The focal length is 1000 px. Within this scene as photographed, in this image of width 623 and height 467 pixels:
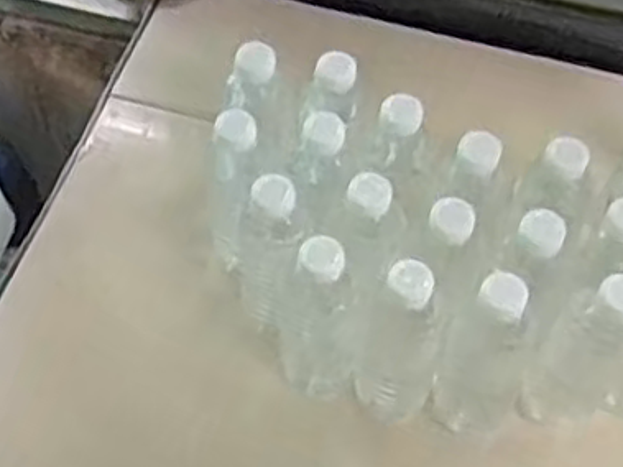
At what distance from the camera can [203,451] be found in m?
0.739

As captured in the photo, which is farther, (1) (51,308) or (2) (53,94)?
(2) (53,94)

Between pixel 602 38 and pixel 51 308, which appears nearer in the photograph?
pixel 51 308

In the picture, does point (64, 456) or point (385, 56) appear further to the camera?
point (385, 56)

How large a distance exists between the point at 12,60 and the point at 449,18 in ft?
1.612

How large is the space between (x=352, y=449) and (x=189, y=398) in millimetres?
129

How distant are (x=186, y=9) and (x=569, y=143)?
45.1cm

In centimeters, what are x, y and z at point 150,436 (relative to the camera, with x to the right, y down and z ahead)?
(-12.1, 15.2, 74.5)

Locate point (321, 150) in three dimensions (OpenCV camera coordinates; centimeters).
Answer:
(0.7, -5.6, 67.9)

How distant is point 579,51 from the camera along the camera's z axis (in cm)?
98.8

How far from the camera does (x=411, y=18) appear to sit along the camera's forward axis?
1015 millimetres

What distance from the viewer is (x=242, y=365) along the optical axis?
0.773 metres

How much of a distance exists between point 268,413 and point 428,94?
0.328 meters

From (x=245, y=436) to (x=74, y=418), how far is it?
13.2cm

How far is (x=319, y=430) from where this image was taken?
2.472 ft

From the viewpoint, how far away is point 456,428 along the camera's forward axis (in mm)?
755

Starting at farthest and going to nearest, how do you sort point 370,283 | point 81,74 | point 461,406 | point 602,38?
point 81,74
point 602,38
point 461,406
point 370,283

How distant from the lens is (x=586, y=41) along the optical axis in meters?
0.983

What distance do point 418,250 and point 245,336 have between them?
17.0 centimetres

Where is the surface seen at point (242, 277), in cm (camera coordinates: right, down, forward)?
(-5.5, 3.5, 79.0)

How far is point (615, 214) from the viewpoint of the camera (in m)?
0.651

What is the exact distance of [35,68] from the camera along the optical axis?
1.113 metres

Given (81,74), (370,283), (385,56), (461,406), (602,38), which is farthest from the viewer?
(81,74)
